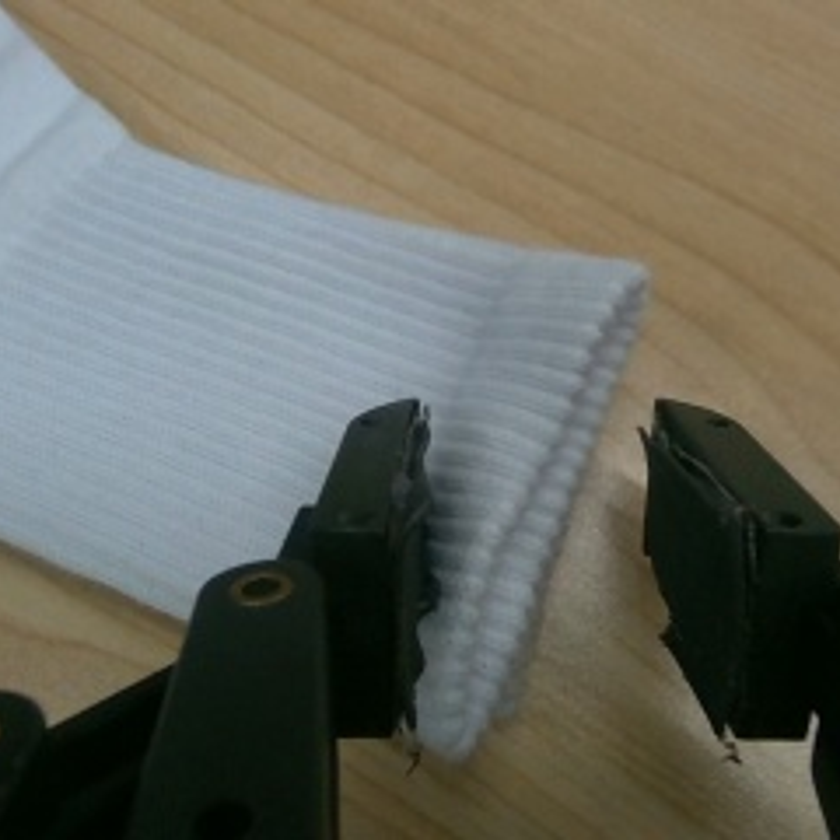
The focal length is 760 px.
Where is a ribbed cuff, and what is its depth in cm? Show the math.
Location: (208, 309)
Edges: (188, 610), (325, 209)
Apparent span = √((325 - 188)² + (610 - 209)²) = 424 px
Physical span ≈ 7.1 cm
Distance from the camera = focal length · physical span / apparent span = 760 · 7.1 / 424 = 12.7 cm
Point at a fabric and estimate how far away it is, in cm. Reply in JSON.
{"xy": [71, 337], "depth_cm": 13.3}
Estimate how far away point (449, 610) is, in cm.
10.5
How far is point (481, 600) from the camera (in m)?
0.105
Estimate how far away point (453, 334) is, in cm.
12.6
